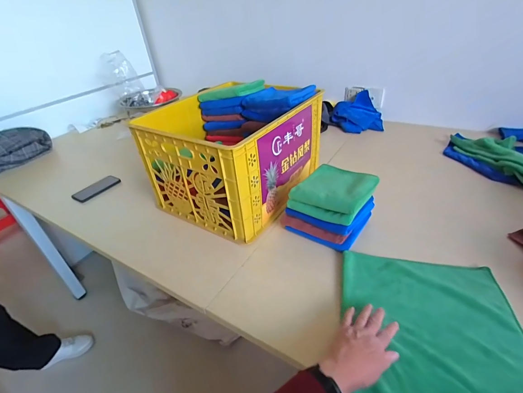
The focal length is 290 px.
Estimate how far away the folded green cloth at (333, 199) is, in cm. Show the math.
Edge pixels: (294, 186), (366, 202)
Physical span ~ 18.3 cm
Span in pixels = sqrt((366 - 294)**2 + (202 - 186)**2) = 74 px
Distance = focal length * physical span / span in pixels = 290 * 18.3 / 74 = 71.7 cm
